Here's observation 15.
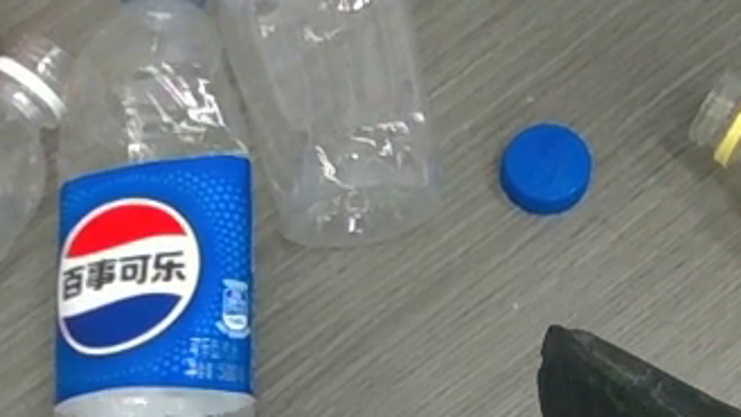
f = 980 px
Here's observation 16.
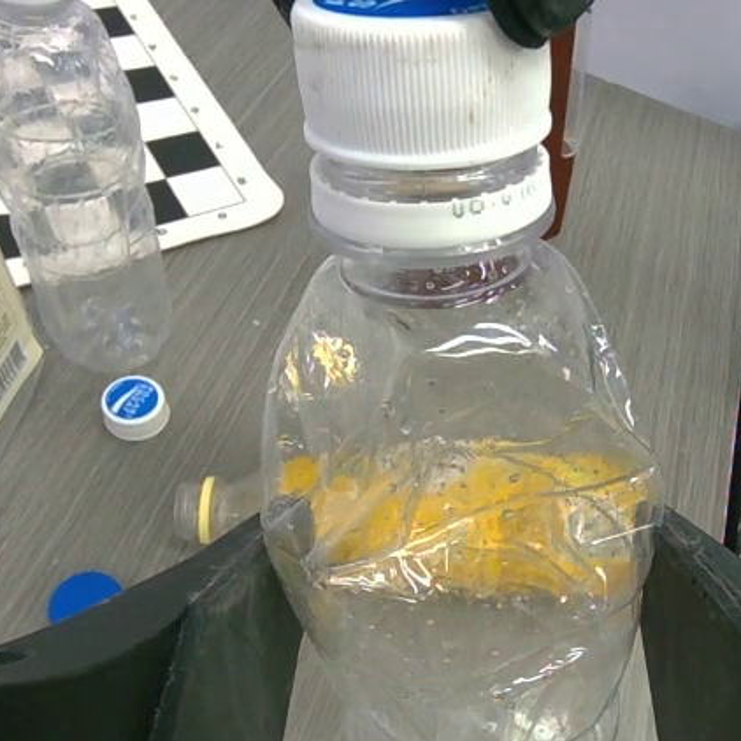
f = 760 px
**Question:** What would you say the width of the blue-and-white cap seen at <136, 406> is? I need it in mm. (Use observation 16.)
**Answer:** 32

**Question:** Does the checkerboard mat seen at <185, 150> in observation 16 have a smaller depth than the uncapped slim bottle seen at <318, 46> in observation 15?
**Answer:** No

